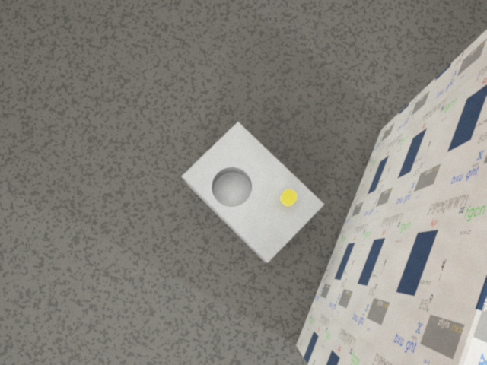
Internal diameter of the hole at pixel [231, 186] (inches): 1 inch
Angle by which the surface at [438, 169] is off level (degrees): 90 deg
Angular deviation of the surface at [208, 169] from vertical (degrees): 90 deg
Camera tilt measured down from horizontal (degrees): 80 deg
